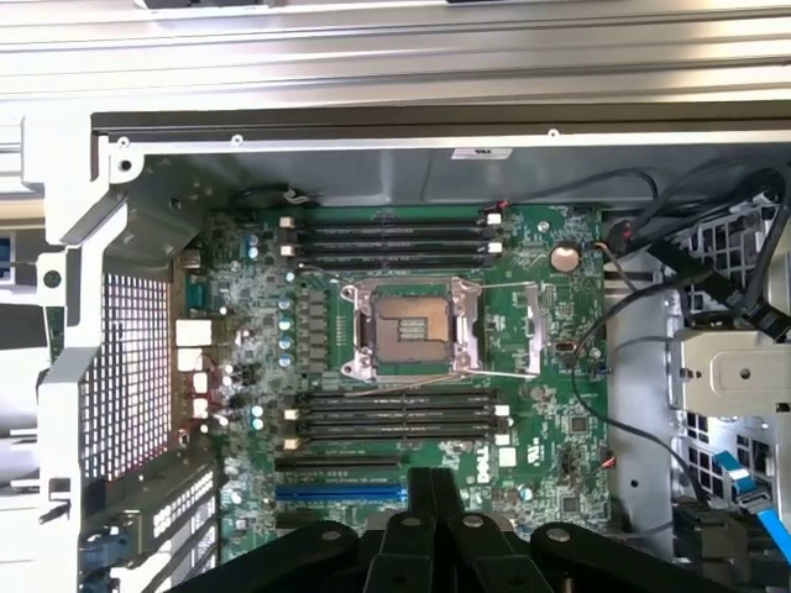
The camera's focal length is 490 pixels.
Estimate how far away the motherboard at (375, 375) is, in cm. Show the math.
Actual size ≈ 27.8 cm
Edge pixels: (185, 387), (570, 364)
Apparent size = sqrt((570 - 185)^2 + (387 - 364)^2) = 386 px
Distance = focal length * actual size / apparent size = 490 * 27.8 / 386 = 35.3 cm
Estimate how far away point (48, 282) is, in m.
0.23
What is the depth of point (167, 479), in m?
0.30
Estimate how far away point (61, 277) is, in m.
0.23
